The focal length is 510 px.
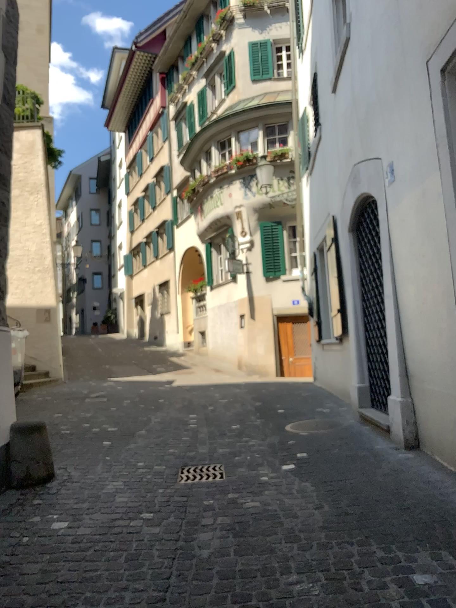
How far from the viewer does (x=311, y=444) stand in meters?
4.82

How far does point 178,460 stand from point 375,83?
385 centimetres

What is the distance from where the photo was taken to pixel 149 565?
102 inches

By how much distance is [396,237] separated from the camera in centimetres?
433

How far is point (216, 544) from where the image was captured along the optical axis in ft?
9.17

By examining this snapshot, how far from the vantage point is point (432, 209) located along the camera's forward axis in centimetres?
356

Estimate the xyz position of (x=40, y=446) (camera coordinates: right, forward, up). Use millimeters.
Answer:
(-1499, 4074, -1147)

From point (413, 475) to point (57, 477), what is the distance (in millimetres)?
2725

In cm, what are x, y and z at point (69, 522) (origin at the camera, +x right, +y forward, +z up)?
(-99, 317, -136)

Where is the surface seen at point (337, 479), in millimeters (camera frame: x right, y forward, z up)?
(785, 3715, -1287)

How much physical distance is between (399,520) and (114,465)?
2.45m

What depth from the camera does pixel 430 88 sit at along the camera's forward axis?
345 cm

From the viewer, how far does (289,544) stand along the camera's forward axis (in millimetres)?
2738

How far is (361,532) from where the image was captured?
281cm

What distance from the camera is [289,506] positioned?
129 inches
